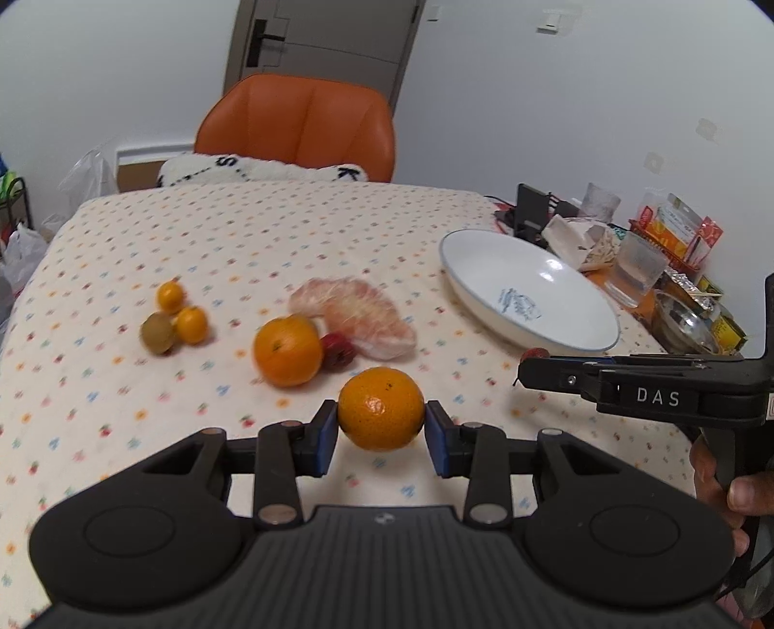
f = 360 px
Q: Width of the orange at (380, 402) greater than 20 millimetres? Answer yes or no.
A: yes
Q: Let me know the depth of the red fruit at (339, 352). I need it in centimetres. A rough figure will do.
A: 23 centimetres
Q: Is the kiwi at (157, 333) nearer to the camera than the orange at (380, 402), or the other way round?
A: the orange
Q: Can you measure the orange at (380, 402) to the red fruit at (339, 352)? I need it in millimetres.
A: 96 millimetres
